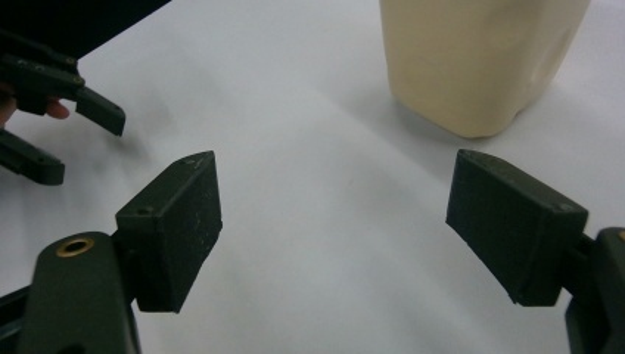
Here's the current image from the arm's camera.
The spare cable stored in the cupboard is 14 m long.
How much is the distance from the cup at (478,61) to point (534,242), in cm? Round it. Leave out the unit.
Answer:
11
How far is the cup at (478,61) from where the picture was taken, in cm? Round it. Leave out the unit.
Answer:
15
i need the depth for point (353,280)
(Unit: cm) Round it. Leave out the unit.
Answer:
17
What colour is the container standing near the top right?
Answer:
It is a cream or pale beige colour.
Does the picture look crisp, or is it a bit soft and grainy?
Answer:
It looks a bit soft and grainy.
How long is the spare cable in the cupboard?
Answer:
14 m
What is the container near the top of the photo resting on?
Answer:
A white surface
